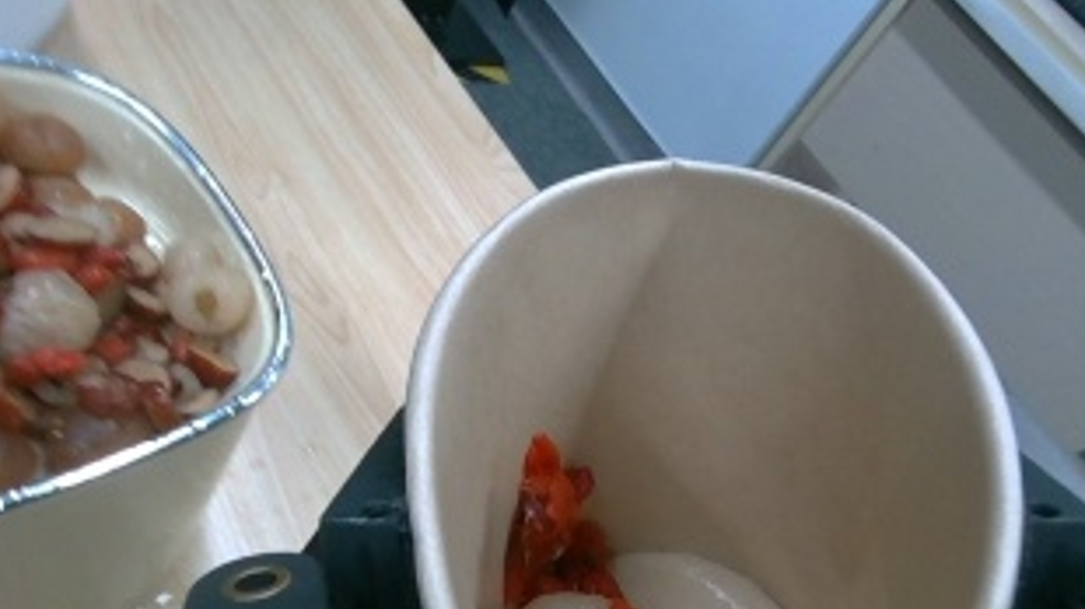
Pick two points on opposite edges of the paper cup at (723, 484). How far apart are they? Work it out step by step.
Physical size ≈ 5.7 cm
Edges: (411, 484), (1016, 484)
Apparent size = 1016 - 411 = 605 px
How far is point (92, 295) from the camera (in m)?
0.197
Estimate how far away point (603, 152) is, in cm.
171.7
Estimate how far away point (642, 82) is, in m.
1.677
